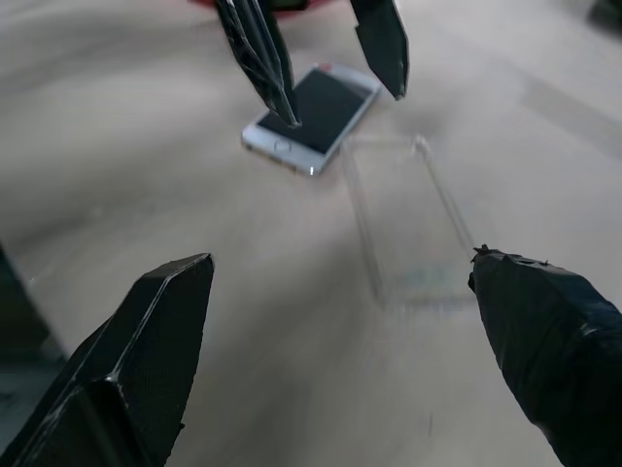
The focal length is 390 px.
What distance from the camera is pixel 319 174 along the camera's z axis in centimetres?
23.3

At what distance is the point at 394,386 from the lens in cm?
16.1

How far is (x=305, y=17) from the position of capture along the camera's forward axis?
346 mm

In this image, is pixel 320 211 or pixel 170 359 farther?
pixel 320 211

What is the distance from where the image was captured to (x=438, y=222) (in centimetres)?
22.3

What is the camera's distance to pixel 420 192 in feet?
0.77

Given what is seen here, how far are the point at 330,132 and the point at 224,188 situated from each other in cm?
8.2

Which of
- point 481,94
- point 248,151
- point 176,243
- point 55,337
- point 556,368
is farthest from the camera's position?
point 481,94

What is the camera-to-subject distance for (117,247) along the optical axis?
18.4cm

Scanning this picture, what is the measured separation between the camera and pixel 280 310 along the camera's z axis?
0.17 m

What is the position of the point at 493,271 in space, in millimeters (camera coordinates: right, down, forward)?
(45, 9, 91)

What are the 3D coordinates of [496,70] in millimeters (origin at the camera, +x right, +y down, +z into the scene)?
(171, -146, 343)

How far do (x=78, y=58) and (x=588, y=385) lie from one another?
32.6 centimetres

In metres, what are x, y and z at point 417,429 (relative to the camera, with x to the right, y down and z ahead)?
(0.044, 0.077, 0.150)

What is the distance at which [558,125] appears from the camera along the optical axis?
11.88 inches

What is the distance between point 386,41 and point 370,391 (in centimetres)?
17.9

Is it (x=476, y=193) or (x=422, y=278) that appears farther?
(x=476, y=193)

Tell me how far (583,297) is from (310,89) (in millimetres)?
243

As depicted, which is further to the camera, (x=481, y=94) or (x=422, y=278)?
(x=481, y=94)

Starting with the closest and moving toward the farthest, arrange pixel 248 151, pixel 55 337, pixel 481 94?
pixel 55 337 < pixel 248 151 < pixel 481 94

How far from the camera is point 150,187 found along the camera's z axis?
208 millimetres

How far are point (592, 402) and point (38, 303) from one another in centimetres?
19.0

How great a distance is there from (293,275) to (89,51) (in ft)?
0.76
